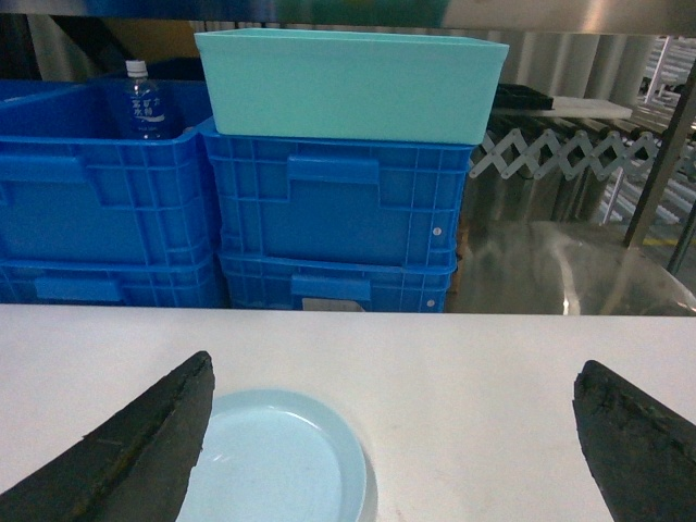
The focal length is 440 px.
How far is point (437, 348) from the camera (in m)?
0.502
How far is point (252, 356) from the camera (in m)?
0.476
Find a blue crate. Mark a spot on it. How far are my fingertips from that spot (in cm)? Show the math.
Where the fingertips would meet: at (395, 369), depth ≈ 10.1 cm
Blue crate: at (310, 200), depth ≈ 52.3 cm
Ahead = object depth - fingertip depth = 52.3 - 10.1 = 42.2 cm
Right of the fingertips ≈ -6.4 cm
Down from the fingertips ≈ -10.8 cm
Straight-line distance = √(ahead² + right² + down²) = √(42.2² + (-6.4)² + (-10.8)²) = 44.0 cm
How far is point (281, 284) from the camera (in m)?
0.580
